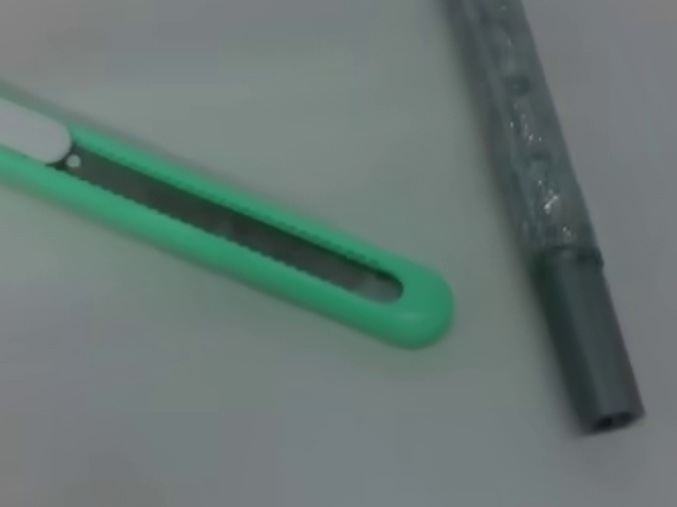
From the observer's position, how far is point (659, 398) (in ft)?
0.753

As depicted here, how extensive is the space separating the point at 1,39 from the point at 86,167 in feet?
0.144

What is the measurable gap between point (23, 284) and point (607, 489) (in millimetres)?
118

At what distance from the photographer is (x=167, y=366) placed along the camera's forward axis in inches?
9.21

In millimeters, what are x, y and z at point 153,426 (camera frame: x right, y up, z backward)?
(-34, -32, -229)

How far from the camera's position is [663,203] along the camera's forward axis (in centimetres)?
24.8

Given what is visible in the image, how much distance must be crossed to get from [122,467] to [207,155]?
67 millimetres

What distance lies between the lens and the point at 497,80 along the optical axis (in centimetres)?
25.0

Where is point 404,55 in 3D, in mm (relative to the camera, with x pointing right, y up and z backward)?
(14, 43, -264)

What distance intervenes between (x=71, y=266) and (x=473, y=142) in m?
0.085

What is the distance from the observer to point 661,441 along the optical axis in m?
0.226

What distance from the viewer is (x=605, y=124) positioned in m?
0.256

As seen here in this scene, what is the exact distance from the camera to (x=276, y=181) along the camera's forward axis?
0.823ft

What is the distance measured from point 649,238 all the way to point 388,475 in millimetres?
72

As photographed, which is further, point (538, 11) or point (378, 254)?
point (538, 11)

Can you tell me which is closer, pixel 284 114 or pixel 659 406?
pixel 659 406

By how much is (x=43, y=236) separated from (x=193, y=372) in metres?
0.043

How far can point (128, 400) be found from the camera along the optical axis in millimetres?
231

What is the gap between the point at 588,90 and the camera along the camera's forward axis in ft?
0.853

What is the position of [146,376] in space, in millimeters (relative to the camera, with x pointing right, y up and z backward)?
(-36, -23, -233)

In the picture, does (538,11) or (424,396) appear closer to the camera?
(424,396)
